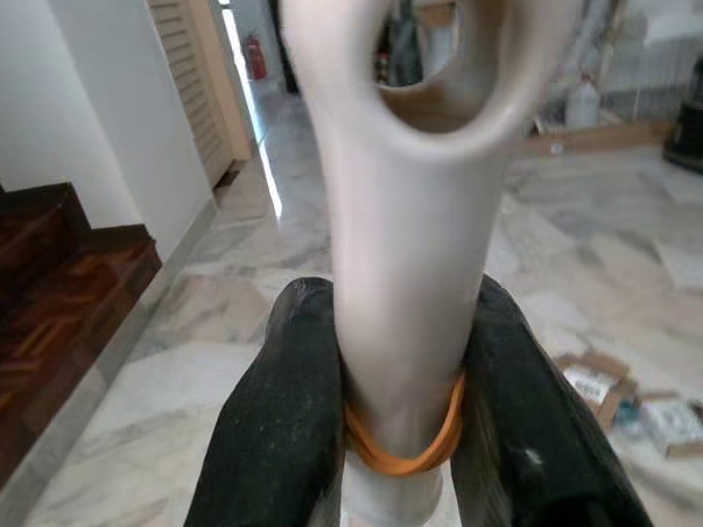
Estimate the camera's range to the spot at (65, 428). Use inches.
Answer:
The camera is 41.8 in from the spot at (65, 428).
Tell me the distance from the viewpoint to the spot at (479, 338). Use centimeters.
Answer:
7.2 cm, roughly.
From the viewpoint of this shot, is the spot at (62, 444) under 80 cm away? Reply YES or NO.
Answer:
NO
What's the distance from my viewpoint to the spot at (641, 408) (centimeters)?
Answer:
93.1 cm or so.
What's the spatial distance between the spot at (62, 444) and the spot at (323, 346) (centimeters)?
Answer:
My estimate is 122.7 cm.
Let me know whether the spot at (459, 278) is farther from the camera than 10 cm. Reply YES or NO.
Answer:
NO
